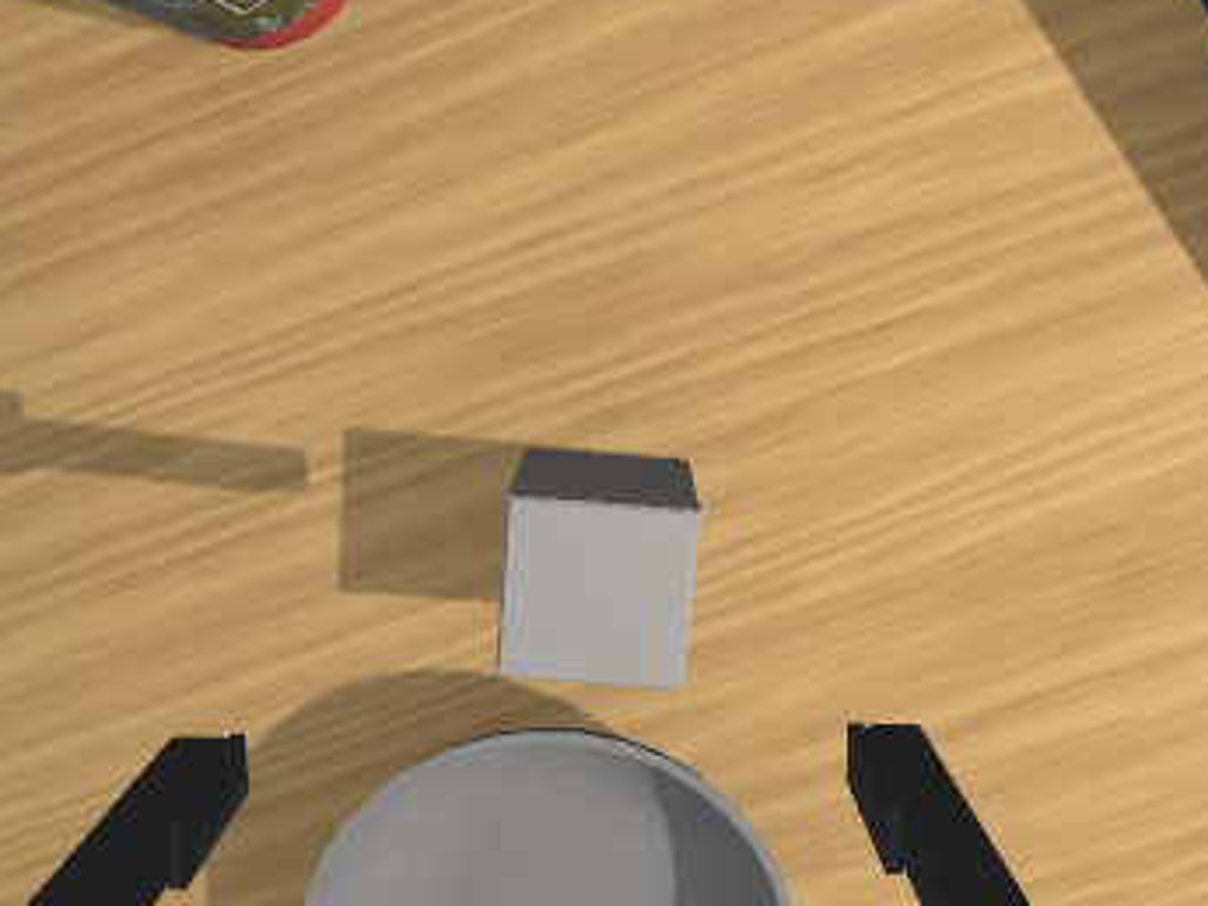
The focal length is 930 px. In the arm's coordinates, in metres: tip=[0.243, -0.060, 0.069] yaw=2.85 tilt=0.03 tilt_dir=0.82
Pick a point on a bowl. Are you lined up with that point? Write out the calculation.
Bowl: at (547, 890)
Spot straight below the gripper: (575, 575)
Error right in the image ≈ -0.012 m
Error up in the image ≈ -0.110 m
Image right, in the arm's axes = (cos(yaw), sin(yaw)) = (cos(2.85), sin(2.85)) = (-0.958, 0.287)
Image up, in the arm's axes = (-sin(yaw), cos(yaw)) = (-0.287, -0.958)
Move = error right × image right + error up × image up = -0.012 × (-0.958, 0.287) + (-0.110) × (-0.287, -0.958) = (0.043, 0.102) m
Goal = tip + move = (0.243, -0.060) + (0.043, 0.102) = (0.286, 0.042) m
Length of the move = √(0.043² + 0.102²) = 0.111 m
Lined up (within 0.02 m)? 0.111 ≥ 0.02, so no
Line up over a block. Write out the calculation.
Block: at (596, 568)
Spot straight below the gripper: (575, 575)
Error right in the image ≈ 0.005 m
Error up in the image ≈ 0.001 m
Image right, in the arm's axes = (cos(yaw), sin(yaw)) = (cos(2.85), sin(2.85)) = (-0.958, 0.287)
Image up, in the arm's axes = (-sin(yaw), cos(yaw)) = (-0.287, -0.958)
Move = error right × image right + error up × image up = 0.005 × (-0.958, 0.287) + 0.001 × (-0.287, -0.958) = (-0.005, 0.000) m
Goal = tip + move = (0.243, -0.060) + (-0.005, 0.000) = (0.238, -0.060) m
Length of the move = √((-0.005)² + 0.000²) = 0.005 m
Already lined up (within 0.02 m)? 0.005 < 0.02, so yes
